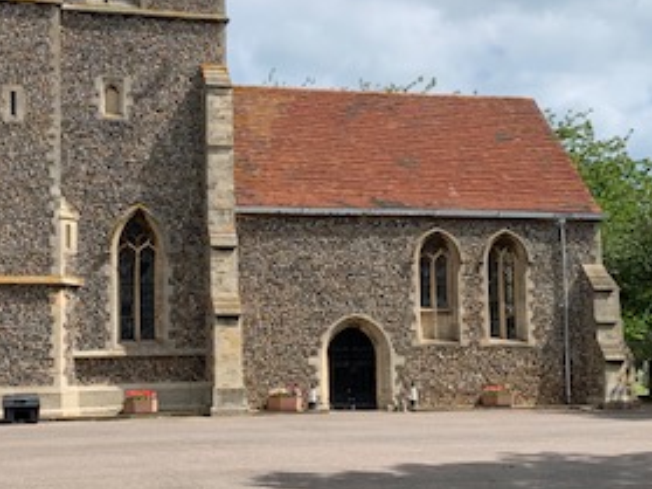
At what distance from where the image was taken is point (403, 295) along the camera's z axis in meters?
27.3

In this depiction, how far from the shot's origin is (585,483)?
40.6 ft

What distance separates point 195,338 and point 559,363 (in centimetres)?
1013

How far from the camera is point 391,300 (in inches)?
1069

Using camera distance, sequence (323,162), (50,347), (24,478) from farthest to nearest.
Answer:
1. (323,162)
2. (50,347)
3. (24,478)

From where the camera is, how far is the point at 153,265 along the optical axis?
25574 millimetres

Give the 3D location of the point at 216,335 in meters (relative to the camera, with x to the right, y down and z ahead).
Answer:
(-2.66, 2.20, 24.36)

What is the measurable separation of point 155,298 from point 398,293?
21.2 ft

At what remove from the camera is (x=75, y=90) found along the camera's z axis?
2532 cm

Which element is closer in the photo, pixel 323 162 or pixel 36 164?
pixel 36 164

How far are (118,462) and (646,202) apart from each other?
95.3 feet

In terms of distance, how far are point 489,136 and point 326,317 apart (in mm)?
8340

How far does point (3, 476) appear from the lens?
41.6ft

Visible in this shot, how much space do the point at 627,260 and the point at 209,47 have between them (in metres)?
15.7

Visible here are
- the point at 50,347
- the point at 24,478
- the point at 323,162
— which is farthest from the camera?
the point at 323,162

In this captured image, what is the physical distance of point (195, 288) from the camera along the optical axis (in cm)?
2550

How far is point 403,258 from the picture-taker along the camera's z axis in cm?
2738

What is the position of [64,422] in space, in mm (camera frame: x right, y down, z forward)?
(-5884, 3994, 22357)

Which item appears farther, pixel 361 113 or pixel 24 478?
pixel 361 113

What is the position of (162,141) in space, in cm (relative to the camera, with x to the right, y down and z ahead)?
(-421, -264, 2590)

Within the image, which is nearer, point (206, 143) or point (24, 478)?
point (24, 478)

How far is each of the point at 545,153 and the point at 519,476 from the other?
19.2 meters

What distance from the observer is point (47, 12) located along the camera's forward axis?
24670mm
